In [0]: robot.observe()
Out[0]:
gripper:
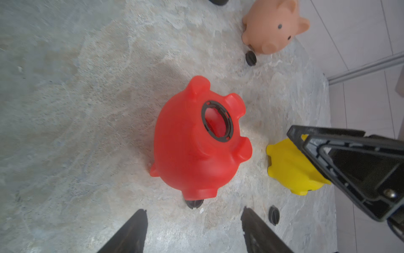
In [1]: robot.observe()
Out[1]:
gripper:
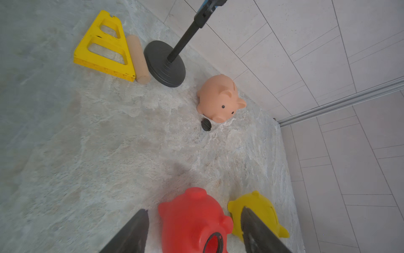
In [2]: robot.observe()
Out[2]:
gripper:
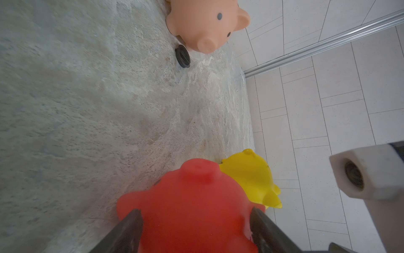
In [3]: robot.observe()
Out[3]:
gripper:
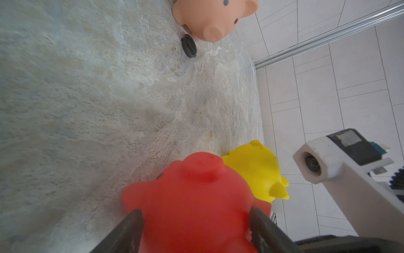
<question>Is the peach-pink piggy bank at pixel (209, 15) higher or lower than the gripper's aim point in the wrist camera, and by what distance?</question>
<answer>up by 0.135 m</answer>
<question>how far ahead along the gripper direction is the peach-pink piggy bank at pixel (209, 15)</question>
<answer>around 0.178 m</answer>
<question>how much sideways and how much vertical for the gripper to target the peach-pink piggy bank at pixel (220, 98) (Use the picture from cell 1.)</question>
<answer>right by 0.059 m, then up by 0.005 m</answer>
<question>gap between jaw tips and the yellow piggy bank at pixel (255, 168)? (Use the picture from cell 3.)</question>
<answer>around 0.194 m</answer>
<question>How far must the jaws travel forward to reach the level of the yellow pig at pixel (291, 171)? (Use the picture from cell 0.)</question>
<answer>around 0.163 m</answer>
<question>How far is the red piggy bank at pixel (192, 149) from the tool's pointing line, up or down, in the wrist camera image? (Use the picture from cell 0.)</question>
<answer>up by 0.027 m</answer>
